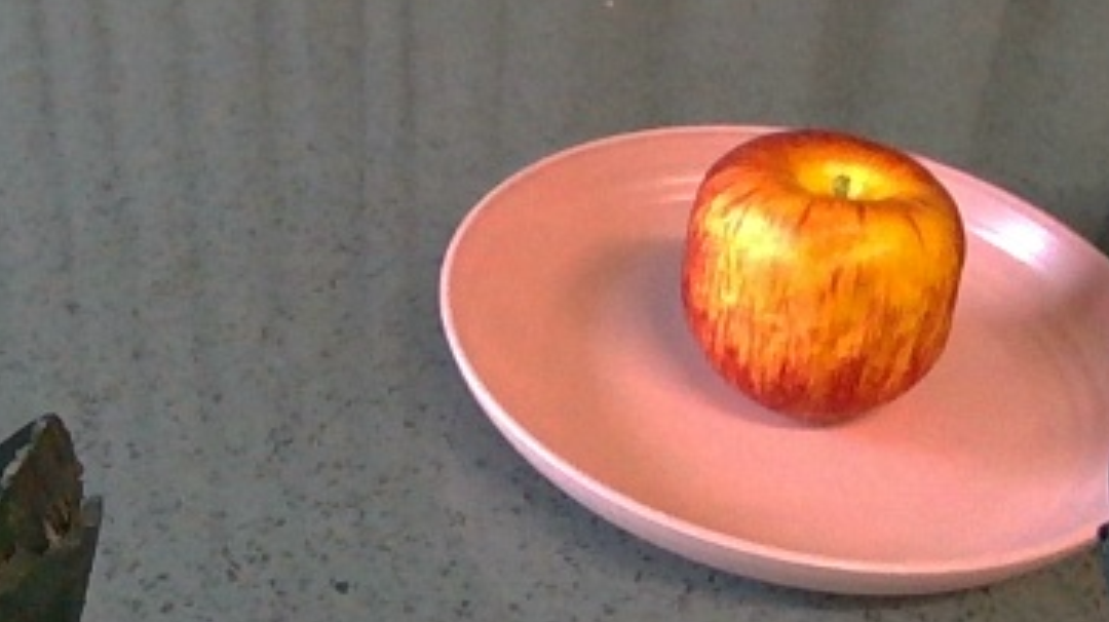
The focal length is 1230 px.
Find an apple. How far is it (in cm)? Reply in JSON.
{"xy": [827, 272], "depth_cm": 28.9}
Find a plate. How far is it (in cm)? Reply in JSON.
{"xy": [559, 312], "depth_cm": 36.0}
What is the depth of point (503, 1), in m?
0.59
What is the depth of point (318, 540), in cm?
29.1
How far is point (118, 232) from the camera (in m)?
0.41
